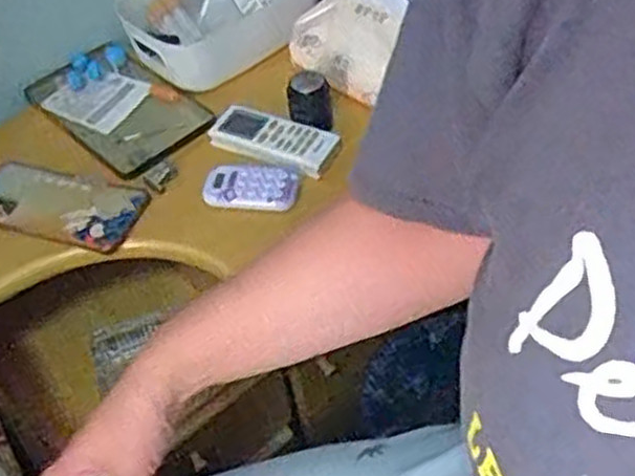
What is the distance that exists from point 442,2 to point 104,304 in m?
0.681

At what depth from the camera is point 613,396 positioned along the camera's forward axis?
224 mm

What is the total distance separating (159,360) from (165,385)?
0.051 feet

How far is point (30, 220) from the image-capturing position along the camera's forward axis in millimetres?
726

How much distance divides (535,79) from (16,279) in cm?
56.7

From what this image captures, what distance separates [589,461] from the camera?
22.9 centimetres

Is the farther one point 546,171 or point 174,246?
point 174,246

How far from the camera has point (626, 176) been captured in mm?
219

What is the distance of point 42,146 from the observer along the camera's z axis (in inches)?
31.42

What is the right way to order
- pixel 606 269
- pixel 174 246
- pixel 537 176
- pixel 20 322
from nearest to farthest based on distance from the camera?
pixel 606 269 → pixel 537 176 → pixel 174 246 → pixel 20 322

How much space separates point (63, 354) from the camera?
2.921 ft

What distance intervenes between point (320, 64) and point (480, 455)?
0.616 meters

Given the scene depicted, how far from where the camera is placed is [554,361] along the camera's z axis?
0.237 meters

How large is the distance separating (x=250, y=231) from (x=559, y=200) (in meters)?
0.517

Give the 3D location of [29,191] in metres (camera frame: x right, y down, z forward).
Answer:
(-0.272, -0.044, 0.744)

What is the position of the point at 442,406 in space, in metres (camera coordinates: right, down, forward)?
(0.135, 0.181, 0.861)

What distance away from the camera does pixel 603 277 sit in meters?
0.224

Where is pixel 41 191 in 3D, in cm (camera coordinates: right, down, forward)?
(-25.9, -4.4, 74.0)

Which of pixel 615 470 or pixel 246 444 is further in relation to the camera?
pixel 246 444

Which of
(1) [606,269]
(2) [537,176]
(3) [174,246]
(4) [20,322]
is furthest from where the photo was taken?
(4) [20,322]

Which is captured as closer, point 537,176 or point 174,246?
point 537,176

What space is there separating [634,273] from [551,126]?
0.052 meters

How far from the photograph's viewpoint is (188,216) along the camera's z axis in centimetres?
73.4
